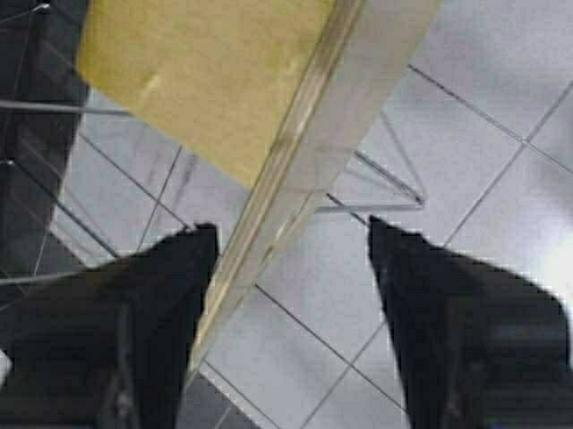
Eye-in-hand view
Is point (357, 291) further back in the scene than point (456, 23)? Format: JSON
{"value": true}
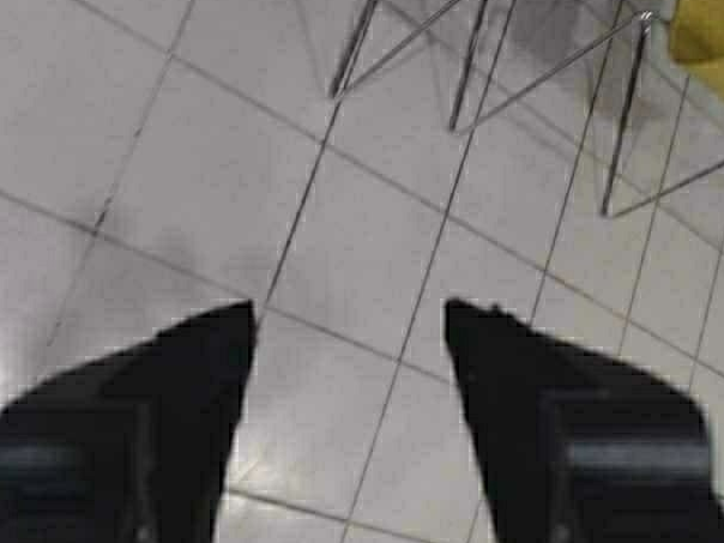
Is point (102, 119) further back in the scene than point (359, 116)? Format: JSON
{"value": false}
